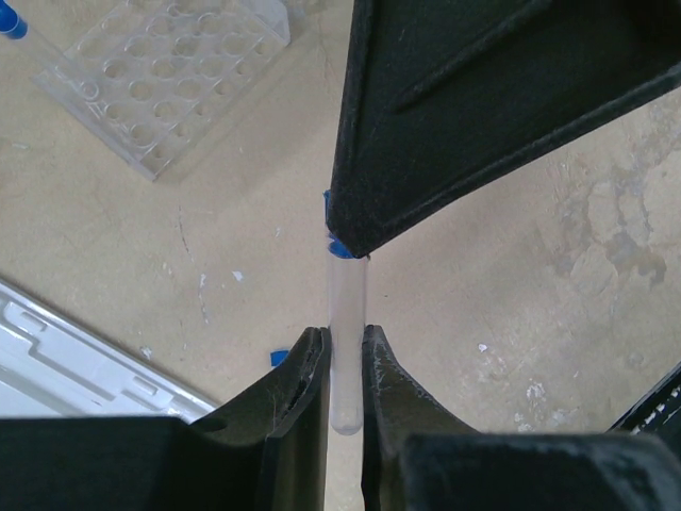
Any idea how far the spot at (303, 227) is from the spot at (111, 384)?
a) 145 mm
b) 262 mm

a

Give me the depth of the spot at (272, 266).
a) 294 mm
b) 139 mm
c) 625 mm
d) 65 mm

a

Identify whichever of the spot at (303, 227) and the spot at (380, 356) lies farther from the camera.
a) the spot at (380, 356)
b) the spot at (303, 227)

b

